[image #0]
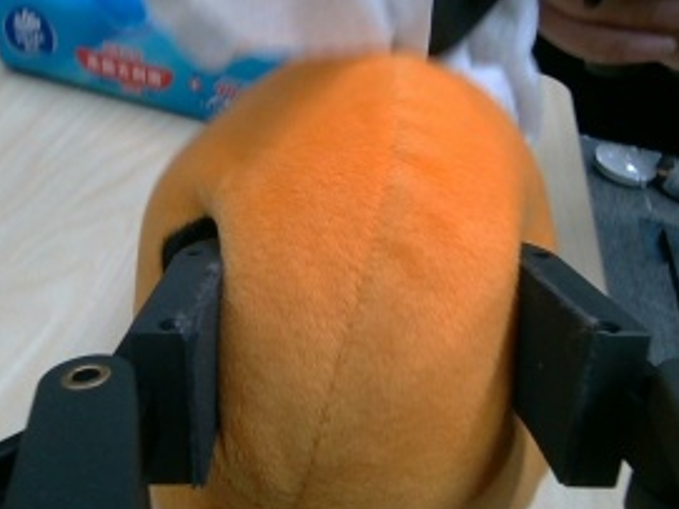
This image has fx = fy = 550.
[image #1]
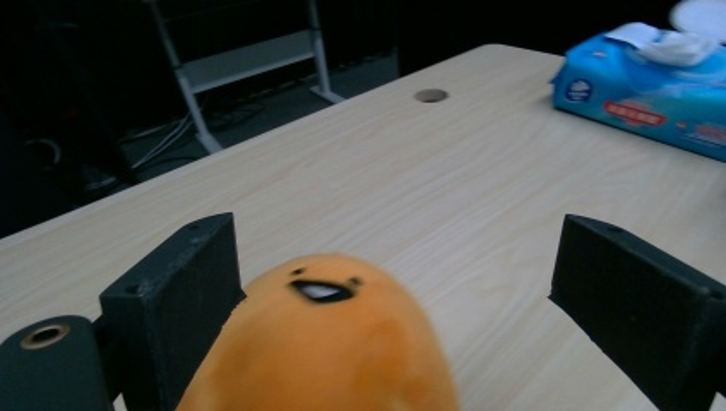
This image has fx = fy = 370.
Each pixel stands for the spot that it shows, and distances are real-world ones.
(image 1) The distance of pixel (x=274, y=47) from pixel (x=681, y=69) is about 1928 millimeters.
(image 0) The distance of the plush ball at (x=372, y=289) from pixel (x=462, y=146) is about 29 millimeters.
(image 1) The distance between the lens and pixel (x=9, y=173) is 1149 millimeters.
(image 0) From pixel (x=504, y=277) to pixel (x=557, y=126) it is 330 millimeters.
